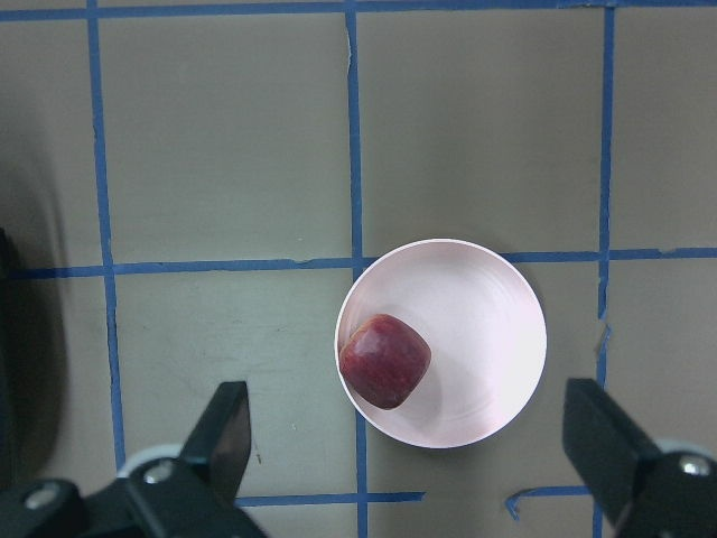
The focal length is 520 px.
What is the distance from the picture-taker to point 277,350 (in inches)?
20.18

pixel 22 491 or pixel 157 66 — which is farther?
pixel 157 66

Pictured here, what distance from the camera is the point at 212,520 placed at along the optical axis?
8.1 centimetres

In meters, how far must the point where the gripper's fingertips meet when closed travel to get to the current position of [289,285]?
0.359

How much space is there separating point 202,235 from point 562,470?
1.401 ft

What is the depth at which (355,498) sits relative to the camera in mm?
528

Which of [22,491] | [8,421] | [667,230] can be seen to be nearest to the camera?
[22,491]

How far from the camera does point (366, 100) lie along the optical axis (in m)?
0.493

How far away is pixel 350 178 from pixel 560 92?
215 mm

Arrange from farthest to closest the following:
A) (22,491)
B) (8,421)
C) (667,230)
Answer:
(667,230) → (8,421) → (22,491)

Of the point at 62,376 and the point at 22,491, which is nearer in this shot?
the point at 22,491

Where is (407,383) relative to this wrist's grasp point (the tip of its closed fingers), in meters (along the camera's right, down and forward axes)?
(0.021, 0.059, 0.276)

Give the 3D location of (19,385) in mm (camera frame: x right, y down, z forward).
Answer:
(-341, 116, 511)

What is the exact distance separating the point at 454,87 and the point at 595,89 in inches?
5.29

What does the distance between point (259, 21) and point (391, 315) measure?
0.987ft

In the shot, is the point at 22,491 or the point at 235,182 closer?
the point at 22,491

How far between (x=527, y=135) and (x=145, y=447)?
1.581ft

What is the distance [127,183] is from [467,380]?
1.236 feet

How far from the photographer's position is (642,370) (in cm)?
52.1

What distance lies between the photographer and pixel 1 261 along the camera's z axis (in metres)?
0.478

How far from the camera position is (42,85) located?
486 mm

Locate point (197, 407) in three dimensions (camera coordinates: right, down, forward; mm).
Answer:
(-168, 139, 516)

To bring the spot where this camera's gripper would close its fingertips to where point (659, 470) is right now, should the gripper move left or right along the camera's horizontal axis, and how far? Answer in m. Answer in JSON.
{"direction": "right", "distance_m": 0.046}

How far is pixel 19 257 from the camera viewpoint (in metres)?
0.500

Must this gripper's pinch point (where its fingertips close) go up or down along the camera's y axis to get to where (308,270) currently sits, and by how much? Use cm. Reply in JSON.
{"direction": "up", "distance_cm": 3.5}

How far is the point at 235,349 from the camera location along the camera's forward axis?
0.512 metres

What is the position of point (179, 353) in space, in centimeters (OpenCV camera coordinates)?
(-18.3, 8.5, 51.1)
